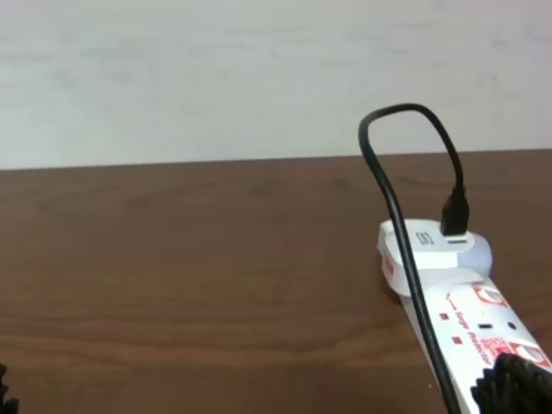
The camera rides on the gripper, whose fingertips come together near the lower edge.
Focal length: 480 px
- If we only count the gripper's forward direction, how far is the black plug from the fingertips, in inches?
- about 9.3 in
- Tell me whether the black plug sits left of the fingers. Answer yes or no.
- no
